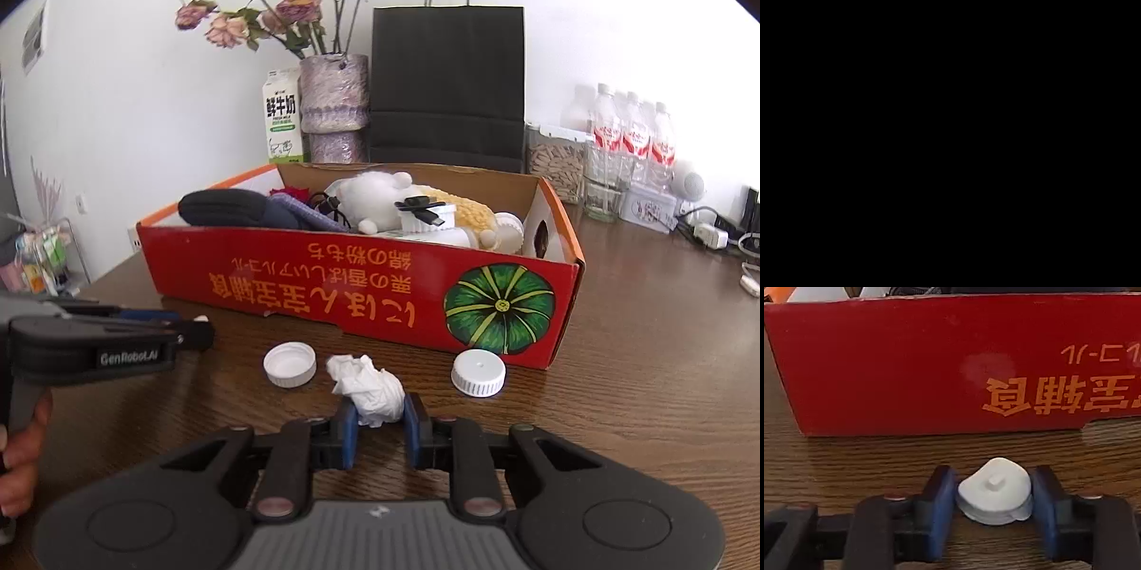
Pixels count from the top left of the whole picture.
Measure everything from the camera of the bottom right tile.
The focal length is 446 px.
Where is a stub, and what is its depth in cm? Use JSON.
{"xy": [997, 498], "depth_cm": 15.1}
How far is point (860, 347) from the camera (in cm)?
16.3
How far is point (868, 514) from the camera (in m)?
0.089
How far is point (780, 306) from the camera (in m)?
0.152
